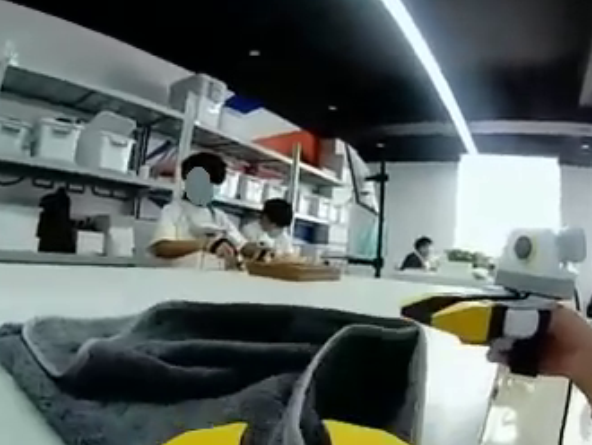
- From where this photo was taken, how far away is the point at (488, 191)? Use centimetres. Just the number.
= 542.3
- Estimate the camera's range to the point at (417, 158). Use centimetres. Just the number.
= 590.9
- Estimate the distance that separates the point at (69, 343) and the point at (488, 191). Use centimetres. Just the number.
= 611.8
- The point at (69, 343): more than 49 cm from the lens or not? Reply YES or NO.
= NO
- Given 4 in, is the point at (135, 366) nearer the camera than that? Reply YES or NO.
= NO
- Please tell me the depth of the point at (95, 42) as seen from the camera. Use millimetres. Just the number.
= 2663
